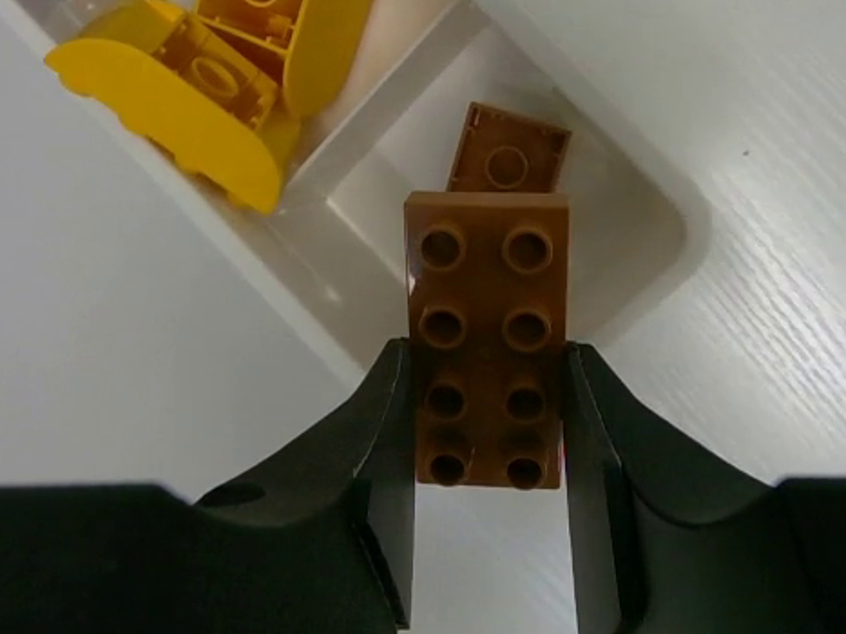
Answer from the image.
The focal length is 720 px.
<question>If you tore the picture into two strips with a vertical tear separating the yellow curved lego seen at x=178, y=87 from the brown lego seen at x=484, y=250, which strip would the yellow curved lego seen at x=178, y=87 be on, the right or left strip?</question>
<answer>left</answer>
<question>From the camera's view, does putting your hand on the left side of the brown lego seen at x=484, y=250 and pushing move the brown lego seen at x=484, y=250 toward the yellow curved lego seen at x=178, y=87?</question>
<answer>no</answer>
